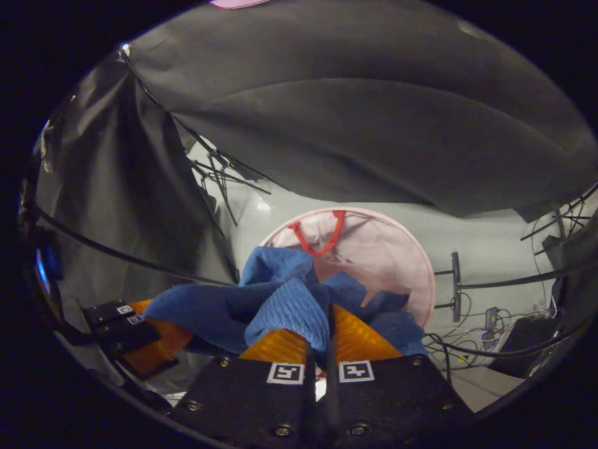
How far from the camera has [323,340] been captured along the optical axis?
8.9 centimetres

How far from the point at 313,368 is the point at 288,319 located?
0.04 m

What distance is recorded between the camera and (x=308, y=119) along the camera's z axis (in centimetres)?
44.0

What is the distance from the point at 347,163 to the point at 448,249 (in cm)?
60.1

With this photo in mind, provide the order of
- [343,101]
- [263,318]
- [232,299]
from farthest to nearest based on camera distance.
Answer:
[343,101], [232,299], [263,318]

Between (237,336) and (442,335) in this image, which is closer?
(237,336)

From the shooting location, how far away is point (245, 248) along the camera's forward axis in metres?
1.06

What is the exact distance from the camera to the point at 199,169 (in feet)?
2.72

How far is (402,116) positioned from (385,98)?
64 millimetres

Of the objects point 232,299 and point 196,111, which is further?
point 196,111

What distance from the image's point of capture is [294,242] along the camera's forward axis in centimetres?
42.8

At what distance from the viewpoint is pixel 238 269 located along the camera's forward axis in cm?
102.1

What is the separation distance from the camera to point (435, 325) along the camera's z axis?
0.56 m

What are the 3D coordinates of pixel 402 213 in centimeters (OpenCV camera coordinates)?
(46.0, -5.8, 80.5)

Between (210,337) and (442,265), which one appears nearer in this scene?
(210,337)

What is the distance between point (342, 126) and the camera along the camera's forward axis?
0.44 m

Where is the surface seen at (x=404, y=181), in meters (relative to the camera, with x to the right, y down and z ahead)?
(0.353, -0.170, 0.590)

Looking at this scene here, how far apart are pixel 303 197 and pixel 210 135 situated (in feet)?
1.98

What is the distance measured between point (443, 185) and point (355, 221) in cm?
39.3

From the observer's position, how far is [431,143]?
1.201 feet

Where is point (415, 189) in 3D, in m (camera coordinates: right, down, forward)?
(0.412, -0.147, 0.615)

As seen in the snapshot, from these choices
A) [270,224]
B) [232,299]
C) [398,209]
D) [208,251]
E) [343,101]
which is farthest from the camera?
[270,224]

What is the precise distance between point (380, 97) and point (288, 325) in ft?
1.48
